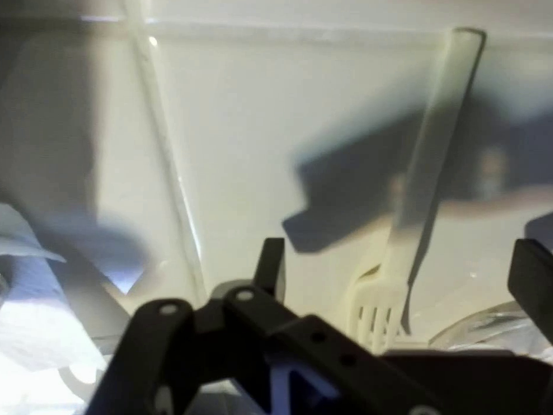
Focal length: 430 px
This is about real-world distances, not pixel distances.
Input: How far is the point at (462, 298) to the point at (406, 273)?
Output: around 3.2 cm
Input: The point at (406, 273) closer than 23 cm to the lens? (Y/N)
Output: Y
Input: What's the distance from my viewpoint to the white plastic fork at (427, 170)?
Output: around 13.9 cm
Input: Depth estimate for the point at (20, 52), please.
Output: around 12.5 cm
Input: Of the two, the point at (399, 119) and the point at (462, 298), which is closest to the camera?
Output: the point at (399, 119)
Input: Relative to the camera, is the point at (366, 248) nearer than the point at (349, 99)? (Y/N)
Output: N
